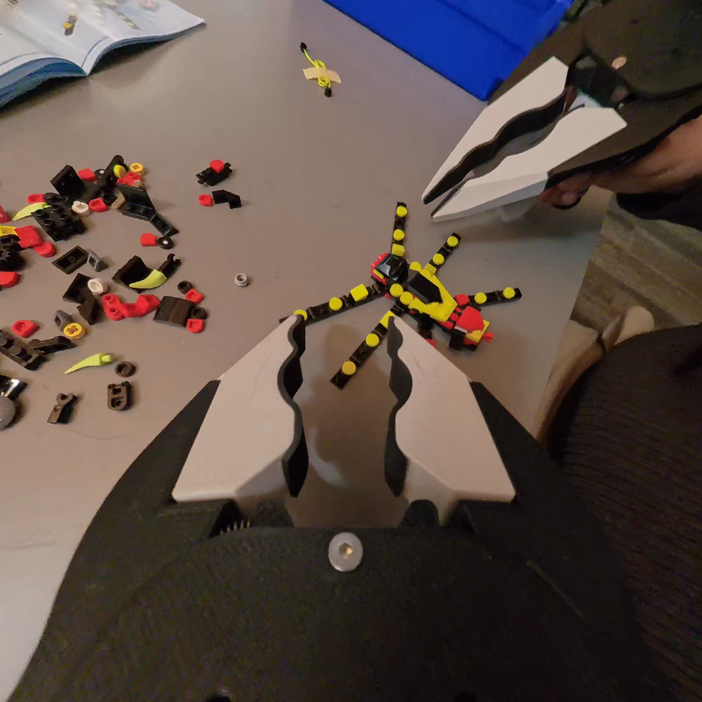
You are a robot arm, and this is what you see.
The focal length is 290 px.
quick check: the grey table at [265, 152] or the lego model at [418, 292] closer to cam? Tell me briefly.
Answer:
The lego model, it seems.
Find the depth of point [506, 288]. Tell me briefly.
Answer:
Depth: 0.216 meters.
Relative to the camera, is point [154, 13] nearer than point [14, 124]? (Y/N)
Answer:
N.
